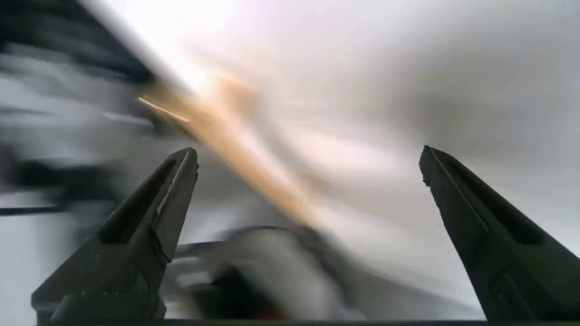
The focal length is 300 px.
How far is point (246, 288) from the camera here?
725mm

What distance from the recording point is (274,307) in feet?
2.344

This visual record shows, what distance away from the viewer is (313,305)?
70.4cm
